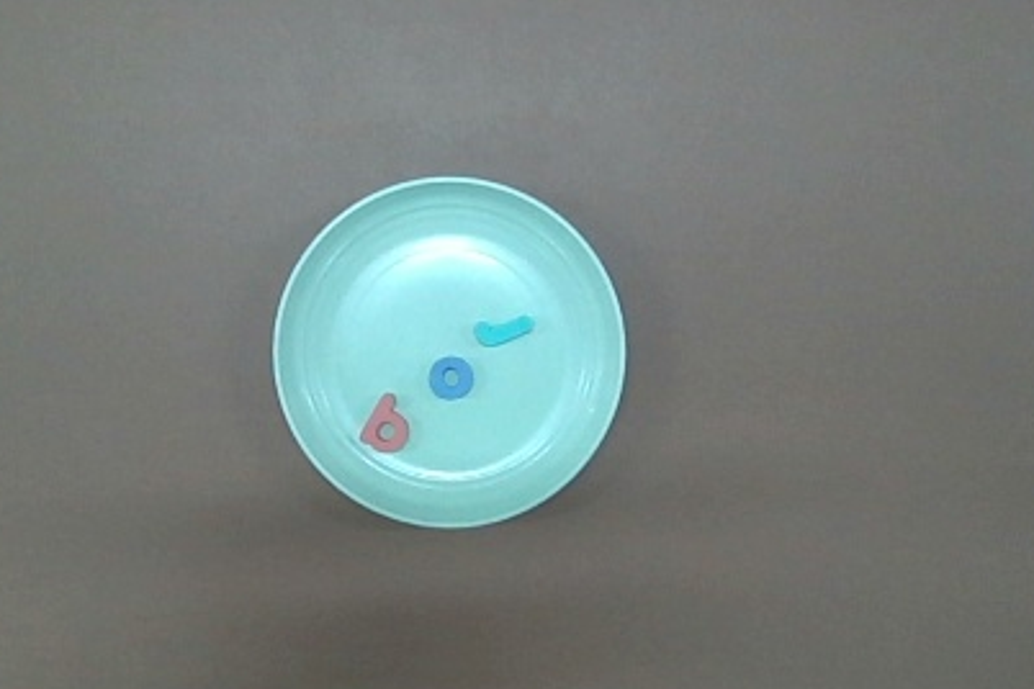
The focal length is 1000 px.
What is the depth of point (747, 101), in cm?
56.8
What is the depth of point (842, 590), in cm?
60.9
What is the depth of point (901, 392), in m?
0.593
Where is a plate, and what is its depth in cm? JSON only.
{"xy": [446, 335], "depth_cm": 57.9}
